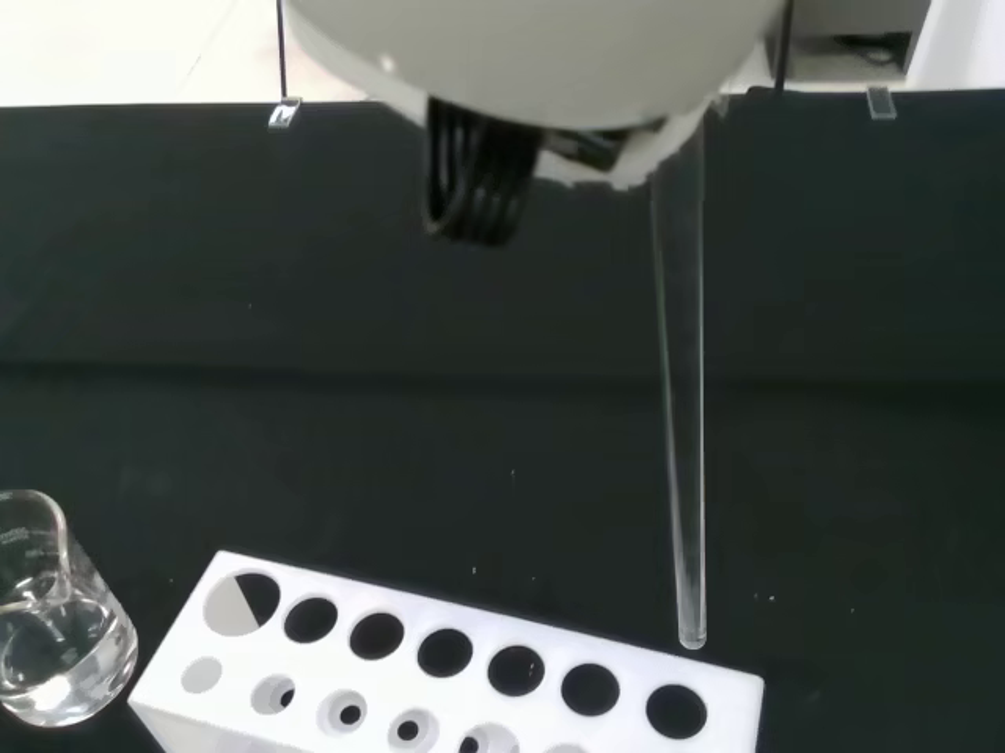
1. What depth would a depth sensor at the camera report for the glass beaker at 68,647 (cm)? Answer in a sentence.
The distance from the camera to the glass beaker at 68,647 is 43.0 cm.
